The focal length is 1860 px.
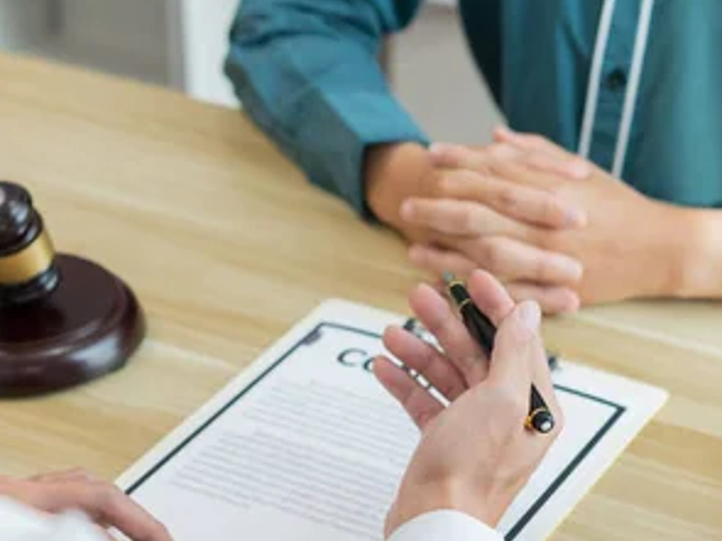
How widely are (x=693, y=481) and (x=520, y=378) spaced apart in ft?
0.65

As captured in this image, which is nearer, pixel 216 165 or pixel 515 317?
pixel 515 317

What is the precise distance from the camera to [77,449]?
135cm

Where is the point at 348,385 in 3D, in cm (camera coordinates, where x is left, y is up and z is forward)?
(1, -9, 140)

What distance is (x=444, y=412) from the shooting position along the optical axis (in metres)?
1.17

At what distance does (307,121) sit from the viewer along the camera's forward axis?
1.75 m

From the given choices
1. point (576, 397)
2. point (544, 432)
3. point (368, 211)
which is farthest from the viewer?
point (368, 211)

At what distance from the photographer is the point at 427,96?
3.39 metres

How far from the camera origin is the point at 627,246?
1534 millimetres

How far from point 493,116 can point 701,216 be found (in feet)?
6.02

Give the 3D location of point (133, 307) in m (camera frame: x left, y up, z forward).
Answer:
(0.18, -0.03, 1.48)

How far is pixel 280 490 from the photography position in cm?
128

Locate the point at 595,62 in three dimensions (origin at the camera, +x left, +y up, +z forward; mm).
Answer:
(-236, 209, 1874)

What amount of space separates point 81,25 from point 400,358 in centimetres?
274

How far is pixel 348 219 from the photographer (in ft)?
5.54

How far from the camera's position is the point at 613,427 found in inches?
53.3

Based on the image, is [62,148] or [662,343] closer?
[662,343]

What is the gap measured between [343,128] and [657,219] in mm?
314

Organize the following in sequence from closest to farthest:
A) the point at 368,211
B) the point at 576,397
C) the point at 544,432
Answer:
1. the point at 544,432
2. the point at 576,397
3. the point at 368,211

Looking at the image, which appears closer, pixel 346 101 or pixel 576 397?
pixel 576 397

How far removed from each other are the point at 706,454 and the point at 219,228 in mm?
523

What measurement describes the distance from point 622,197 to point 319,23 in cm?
45

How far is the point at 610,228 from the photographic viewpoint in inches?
61.1
